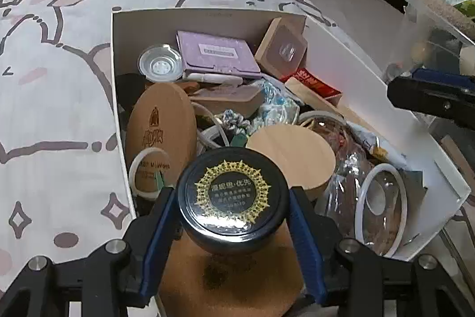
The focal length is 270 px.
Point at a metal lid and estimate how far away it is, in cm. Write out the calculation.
Position in the image: (233, 195)
Edges: (178, 200), (288, 200)
Size in the image = 288 - 178 = 110 px
Actual size ≈ 4.5 cm
Depth = focal length * actual size / size in the image = 270 * 4.5 / 110 = 11.0 cm
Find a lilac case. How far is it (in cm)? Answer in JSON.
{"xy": [204, 52], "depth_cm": 30.0}
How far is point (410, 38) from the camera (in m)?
0.396
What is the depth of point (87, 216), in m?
0.214
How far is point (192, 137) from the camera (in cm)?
18.9
